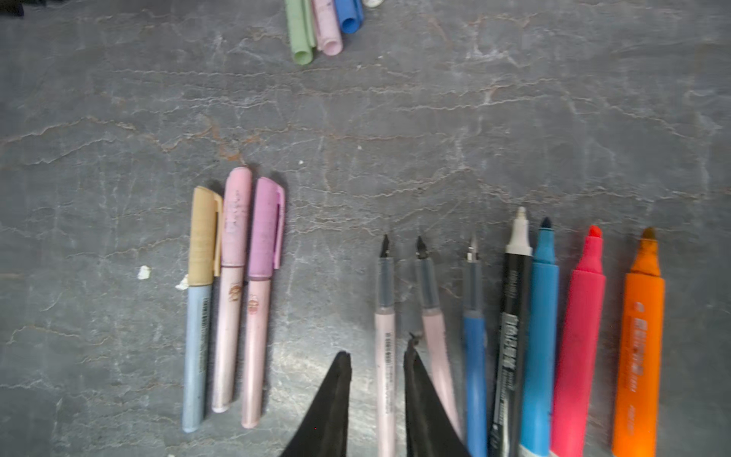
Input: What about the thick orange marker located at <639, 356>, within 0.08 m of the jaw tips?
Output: no
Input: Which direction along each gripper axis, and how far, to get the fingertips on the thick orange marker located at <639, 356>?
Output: 0.141 m to the right / 0.033 m down / 0.031 m forward
